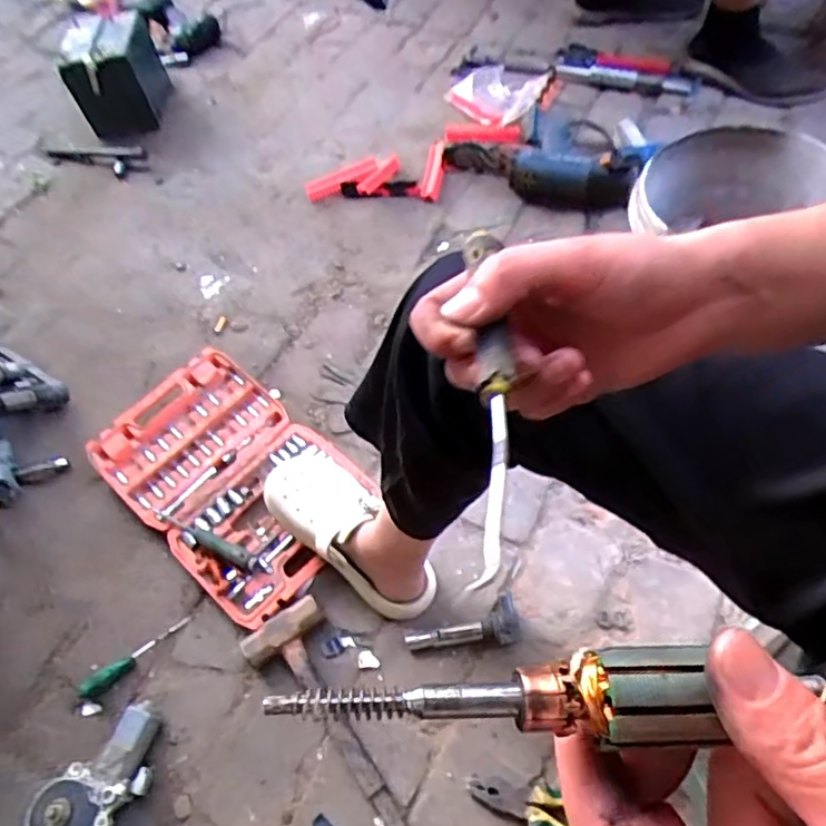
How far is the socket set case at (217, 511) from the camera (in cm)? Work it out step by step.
Opposite edges: (140, 399), (312, 583)
Real size ≈ 35.3 cm
Size in the image = √((312 − 140)² + (583 − 399)²) = 252 px
Focal length ≈ 670 px
Distance from the camera = focal length × real size / size in the image = 670 × 35.3 / 252 = 93.9 cm
